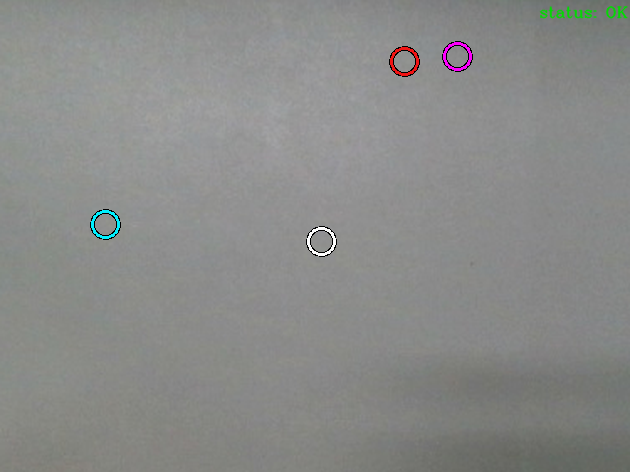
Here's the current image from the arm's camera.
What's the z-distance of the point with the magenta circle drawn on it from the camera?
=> around 53.4 centimeters
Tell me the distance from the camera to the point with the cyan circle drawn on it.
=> around 57.9 centimeters
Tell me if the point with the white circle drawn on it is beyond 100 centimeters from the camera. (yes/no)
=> no
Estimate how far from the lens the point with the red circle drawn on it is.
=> around 54.0 centimeters
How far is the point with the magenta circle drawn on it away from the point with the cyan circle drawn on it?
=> around 32.6 centimeters
